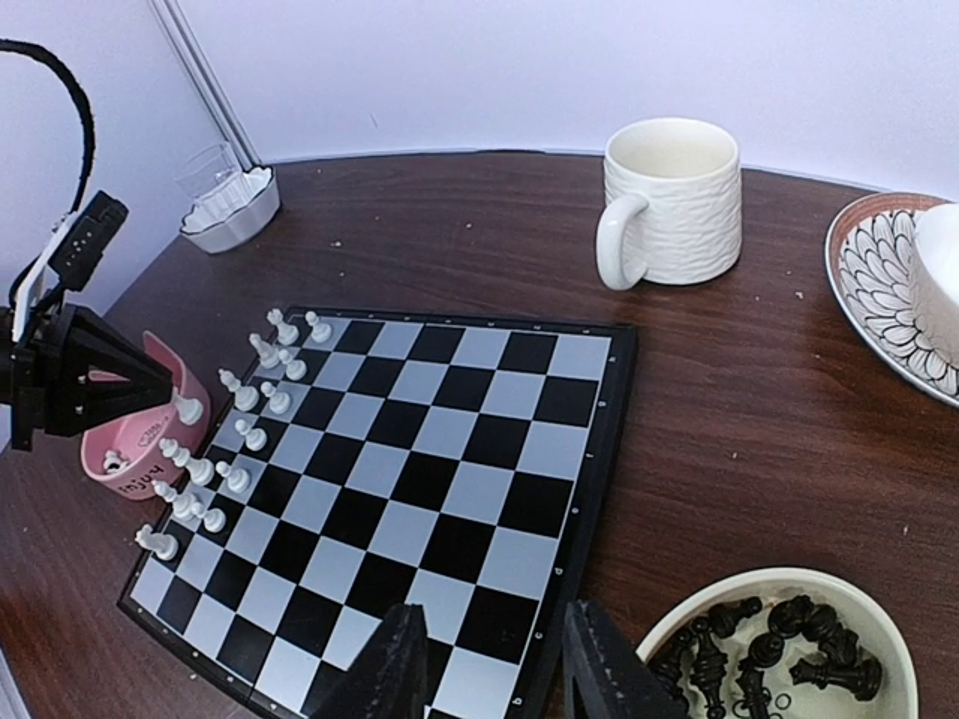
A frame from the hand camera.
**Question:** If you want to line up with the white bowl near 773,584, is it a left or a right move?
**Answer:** right

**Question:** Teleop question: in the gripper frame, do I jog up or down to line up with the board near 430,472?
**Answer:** down

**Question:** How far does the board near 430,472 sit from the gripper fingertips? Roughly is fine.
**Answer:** 18 cm

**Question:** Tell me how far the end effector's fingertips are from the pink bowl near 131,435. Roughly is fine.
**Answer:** 42 cm

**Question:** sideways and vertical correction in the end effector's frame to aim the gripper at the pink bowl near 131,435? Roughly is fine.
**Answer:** 32 cm left, then 13 cm down

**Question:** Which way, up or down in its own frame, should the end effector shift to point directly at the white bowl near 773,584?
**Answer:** down

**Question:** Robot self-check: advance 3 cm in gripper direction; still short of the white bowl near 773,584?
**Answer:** yes

